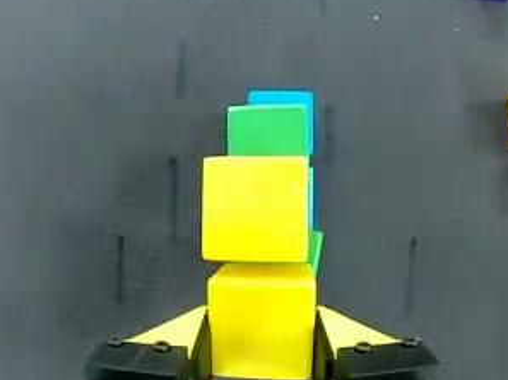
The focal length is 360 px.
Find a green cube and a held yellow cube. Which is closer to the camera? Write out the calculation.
Green cube: pixel (269, 125), depth ≈ 13.4 cm
Held yellow cube: pixel (262, 319), depth ≈ 9.8 cm
Depths: 9.8 < 13.4
Closer to the camera: held yellow cube
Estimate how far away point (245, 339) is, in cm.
9.8
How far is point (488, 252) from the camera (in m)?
0.18
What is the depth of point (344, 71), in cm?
19.4
